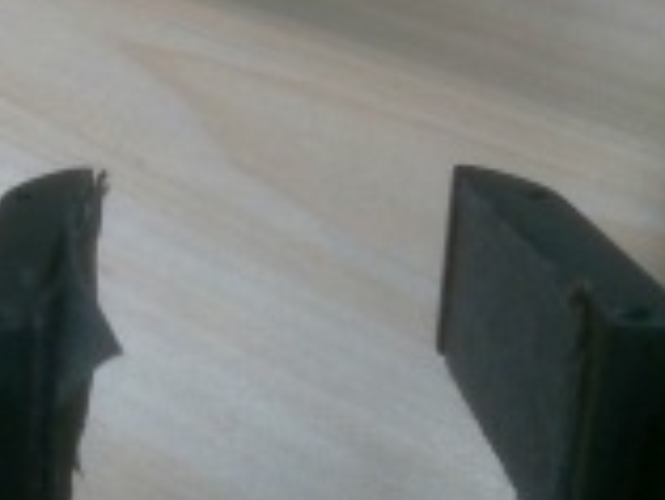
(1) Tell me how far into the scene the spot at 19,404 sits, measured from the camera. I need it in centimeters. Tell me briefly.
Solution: The camera sees the spot at 19,404 at a depth of 6.8 centimeters.
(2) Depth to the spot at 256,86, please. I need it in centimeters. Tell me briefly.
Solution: The camera is separated from the spot at 256,86 by 17.5 centimeters.
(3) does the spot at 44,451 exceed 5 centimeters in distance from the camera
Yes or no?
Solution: yes
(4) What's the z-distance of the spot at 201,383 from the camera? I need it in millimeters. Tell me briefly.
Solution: From the lens, the spot at 201,383 is about 148 millimeters away.
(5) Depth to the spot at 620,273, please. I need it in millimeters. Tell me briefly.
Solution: The depth of the spot at 620,273 is 82 millimeters.
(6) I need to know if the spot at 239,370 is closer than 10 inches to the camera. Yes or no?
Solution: yes
